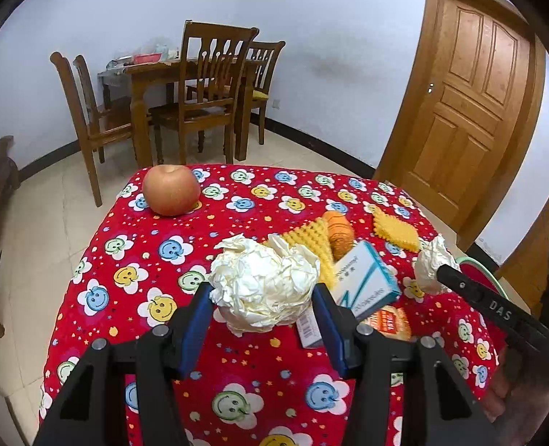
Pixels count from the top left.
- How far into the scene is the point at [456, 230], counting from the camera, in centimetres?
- 140.3 cm
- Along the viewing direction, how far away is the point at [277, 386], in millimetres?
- 142 mm
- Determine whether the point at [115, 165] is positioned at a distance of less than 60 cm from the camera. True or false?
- False
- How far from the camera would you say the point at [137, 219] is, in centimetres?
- 24.9 cm
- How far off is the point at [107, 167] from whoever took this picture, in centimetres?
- 130.7 cm
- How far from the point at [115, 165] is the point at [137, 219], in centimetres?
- 156.1 cm
